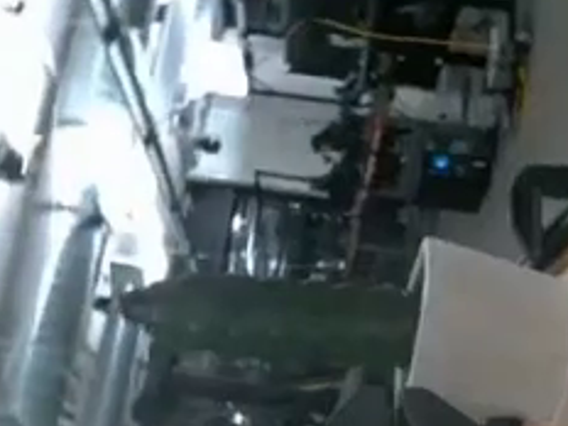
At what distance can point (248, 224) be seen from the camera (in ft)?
16.619

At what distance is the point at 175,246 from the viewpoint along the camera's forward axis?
16.270ft

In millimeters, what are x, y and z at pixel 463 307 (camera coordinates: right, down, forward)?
(132, 69, 571)

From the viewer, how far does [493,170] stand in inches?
209.74

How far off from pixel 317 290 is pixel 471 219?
5.008 m

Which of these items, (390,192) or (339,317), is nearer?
(339,317)

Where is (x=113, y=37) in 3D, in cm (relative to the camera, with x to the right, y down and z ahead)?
(-94.8, -96.9, 461.3)

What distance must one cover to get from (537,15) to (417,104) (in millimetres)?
1153

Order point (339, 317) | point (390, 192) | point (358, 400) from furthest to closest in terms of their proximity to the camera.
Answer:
1. point (390, 192)
2. point (339, 317)
3. point (358, 400)

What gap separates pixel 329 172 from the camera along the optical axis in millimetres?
5153

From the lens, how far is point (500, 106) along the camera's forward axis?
5.219 m

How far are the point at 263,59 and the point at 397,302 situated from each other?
4.610 meters

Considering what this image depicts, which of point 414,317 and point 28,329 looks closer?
point 414,317

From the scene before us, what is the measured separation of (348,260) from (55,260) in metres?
1.795

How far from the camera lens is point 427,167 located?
5.399m

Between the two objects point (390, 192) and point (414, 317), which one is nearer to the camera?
point (414, 317)

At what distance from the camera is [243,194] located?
200.05 inches

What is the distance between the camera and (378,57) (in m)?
5.215

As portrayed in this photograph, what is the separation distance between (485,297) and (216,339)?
20.7 centimetres

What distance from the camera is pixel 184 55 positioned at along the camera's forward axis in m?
4.943

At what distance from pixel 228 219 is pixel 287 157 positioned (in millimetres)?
538

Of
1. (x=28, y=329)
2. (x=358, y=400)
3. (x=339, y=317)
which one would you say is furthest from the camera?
(x=28, y=329)

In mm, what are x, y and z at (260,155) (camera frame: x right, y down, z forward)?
(-139, -350, 5090)
